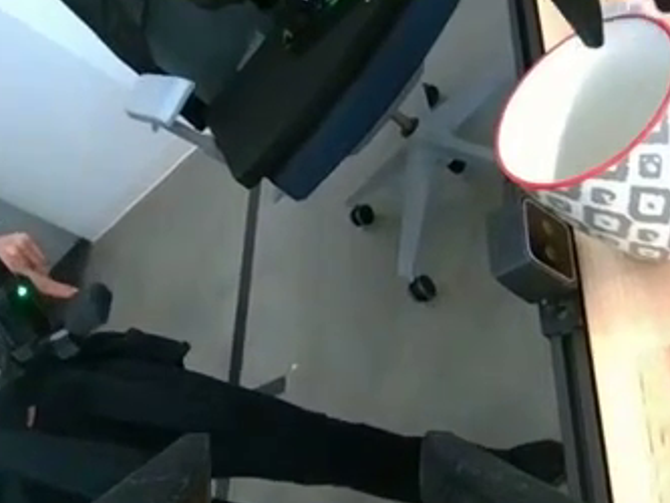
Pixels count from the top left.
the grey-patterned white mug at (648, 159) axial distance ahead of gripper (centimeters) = 18
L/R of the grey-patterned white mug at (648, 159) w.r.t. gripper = right
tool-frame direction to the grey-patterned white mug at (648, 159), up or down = up
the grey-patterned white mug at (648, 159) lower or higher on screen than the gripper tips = higher
